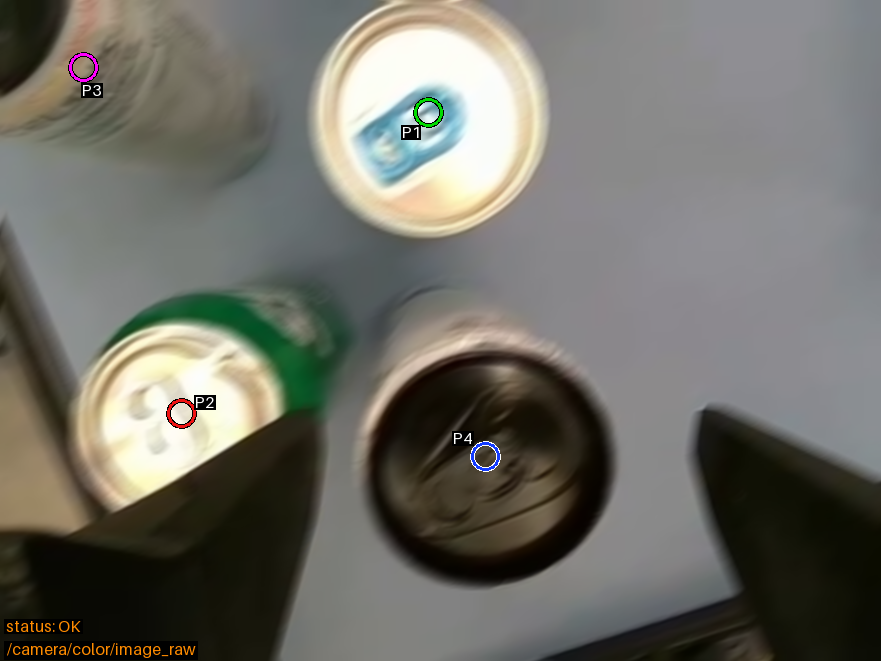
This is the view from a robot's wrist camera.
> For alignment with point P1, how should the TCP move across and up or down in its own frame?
Left 1.7 cm, then up 5.5 cm.
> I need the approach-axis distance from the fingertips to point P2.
Approximately 3.3 cm.
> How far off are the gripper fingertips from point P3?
Approximately 10.9 cm.
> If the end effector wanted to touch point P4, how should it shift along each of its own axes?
Left 0.5 cm, then down 1.3 cm, then forward 1.4 cm.
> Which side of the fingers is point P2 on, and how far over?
Left 7.8 cm.
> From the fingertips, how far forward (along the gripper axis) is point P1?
Approximately 4.8 cm.
